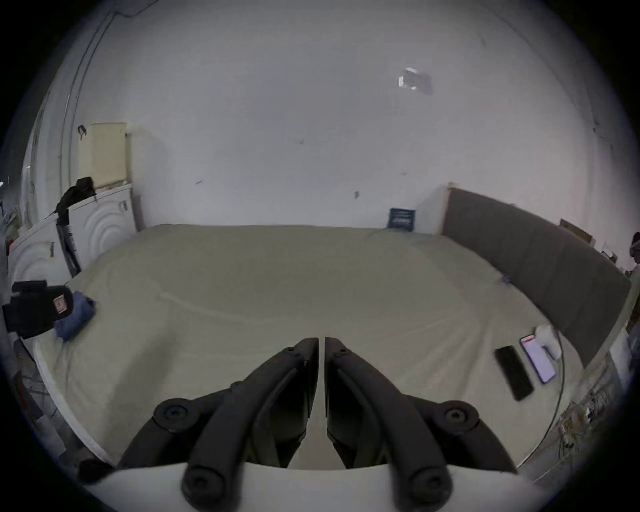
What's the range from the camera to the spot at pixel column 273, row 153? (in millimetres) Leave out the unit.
934
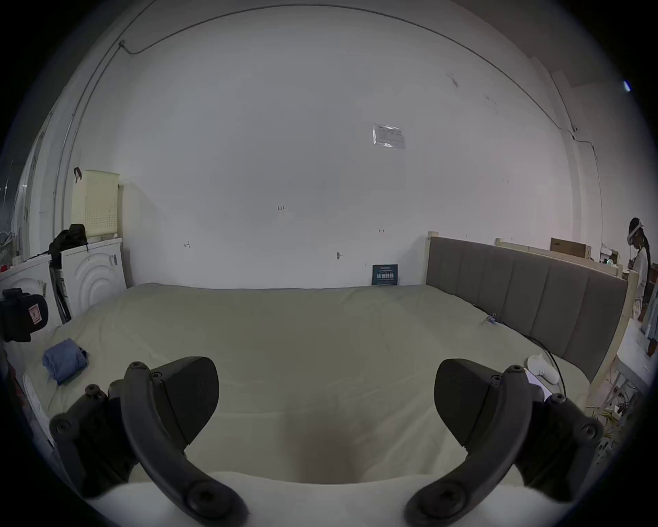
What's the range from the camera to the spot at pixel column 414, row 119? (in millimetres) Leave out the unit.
1043
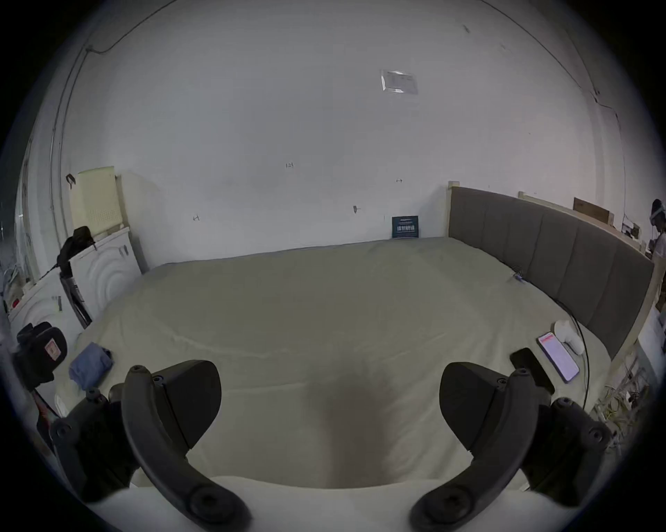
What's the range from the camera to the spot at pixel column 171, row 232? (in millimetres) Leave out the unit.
1021
